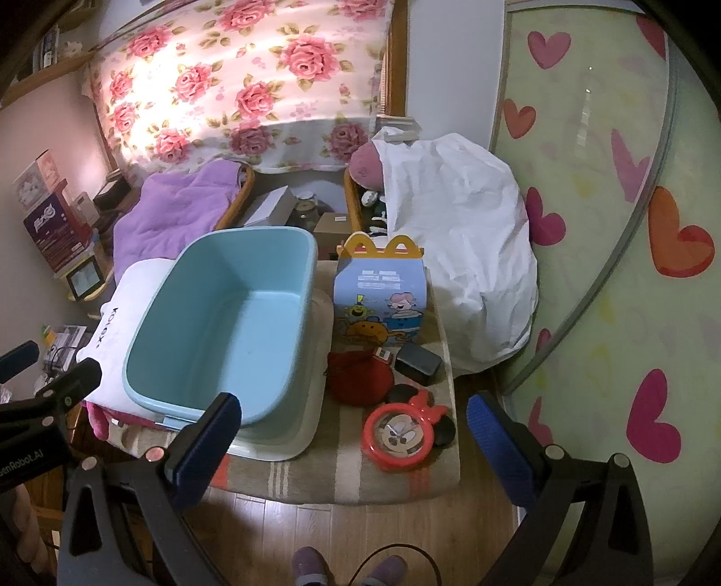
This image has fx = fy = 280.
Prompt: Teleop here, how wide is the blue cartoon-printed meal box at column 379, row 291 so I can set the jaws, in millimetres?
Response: Something like 130 millimetres.

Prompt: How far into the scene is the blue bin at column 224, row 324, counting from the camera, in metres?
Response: It's 0.501 metres away.

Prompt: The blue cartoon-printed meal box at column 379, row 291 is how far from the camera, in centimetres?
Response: The blue cartoon-printed meal box at column 379, row 291 sits about 38.5 centimetres away.

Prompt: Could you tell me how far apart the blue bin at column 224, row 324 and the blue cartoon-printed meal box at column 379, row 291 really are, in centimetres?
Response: Just about 31.7 centimetres.

